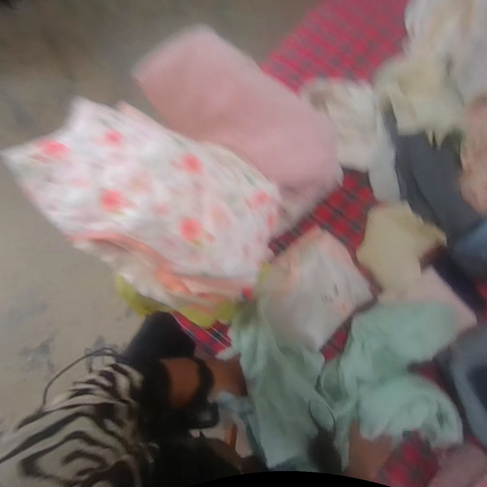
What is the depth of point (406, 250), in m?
0.555
